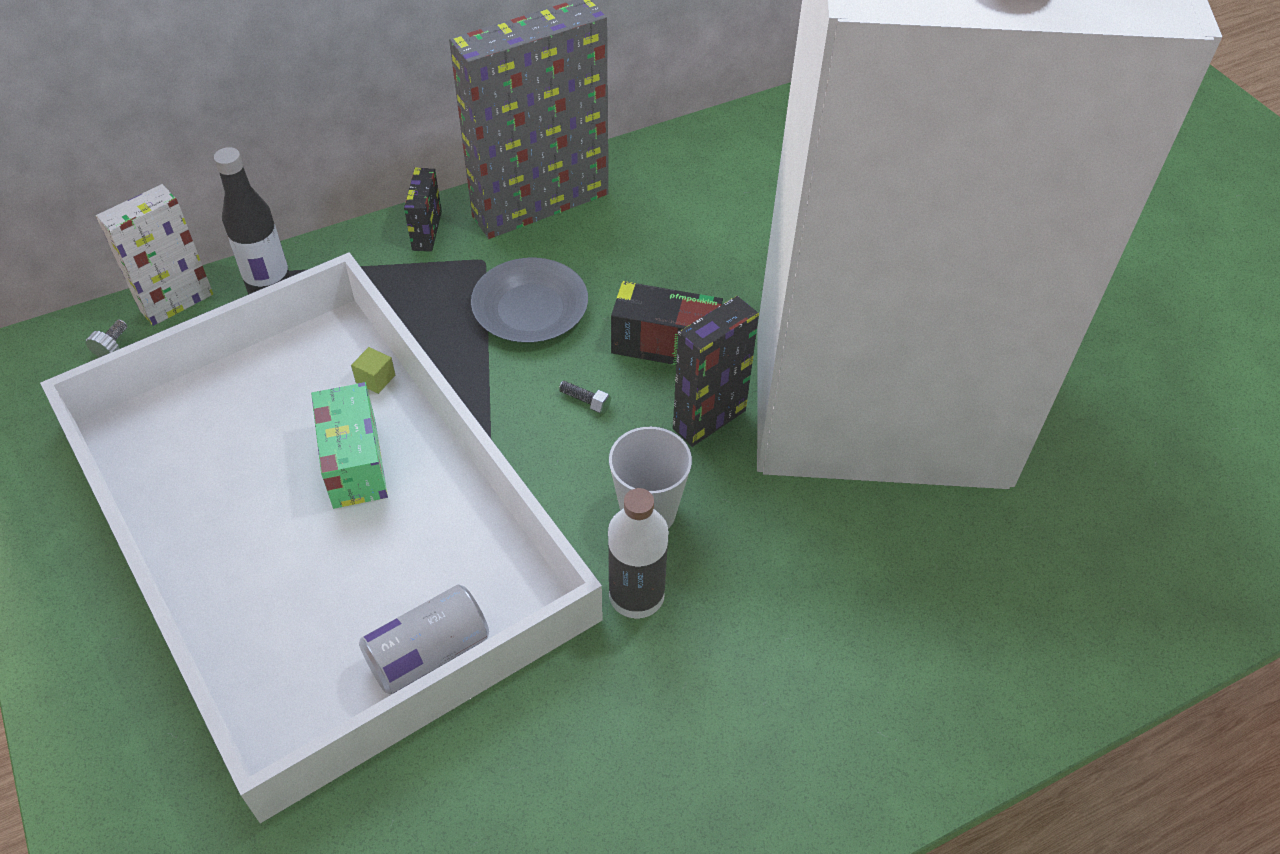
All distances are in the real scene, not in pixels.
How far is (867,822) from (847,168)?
2.072 feet

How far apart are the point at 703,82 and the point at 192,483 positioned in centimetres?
113.3

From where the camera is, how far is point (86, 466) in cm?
132.1

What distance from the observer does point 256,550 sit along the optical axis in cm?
134.0

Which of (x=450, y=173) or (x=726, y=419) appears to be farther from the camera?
(x=450, y=173)

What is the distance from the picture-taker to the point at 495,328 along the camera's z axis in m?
1.538

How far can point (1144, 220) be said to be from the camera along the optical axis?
1709 mm

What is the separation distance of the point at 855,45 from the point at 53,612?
1022 mm

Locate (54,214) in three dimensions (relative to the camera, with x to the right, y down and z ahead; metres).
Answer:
(-0.824, -0.299, 1.660)

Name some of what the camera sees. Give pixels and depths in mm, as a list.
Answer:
- box (714,370): 1355 mm

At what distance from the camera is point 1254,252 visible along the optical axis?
1671mm

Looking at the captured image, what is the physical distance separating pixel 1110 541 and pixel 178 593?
3.478ft

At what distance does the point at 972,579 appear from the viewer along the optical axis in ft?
4.379

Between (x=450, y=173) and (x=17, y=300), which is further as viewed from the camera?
(x=450, y=173)

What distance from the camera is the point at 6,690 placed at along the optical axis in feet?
4.053

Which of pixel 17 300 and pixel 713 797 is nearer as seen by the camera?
pixel 713 797

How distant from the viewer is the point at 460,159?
1.925 metres

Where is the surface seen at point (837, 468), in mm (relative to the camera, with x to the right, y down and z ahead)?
(235, 49, 1402)
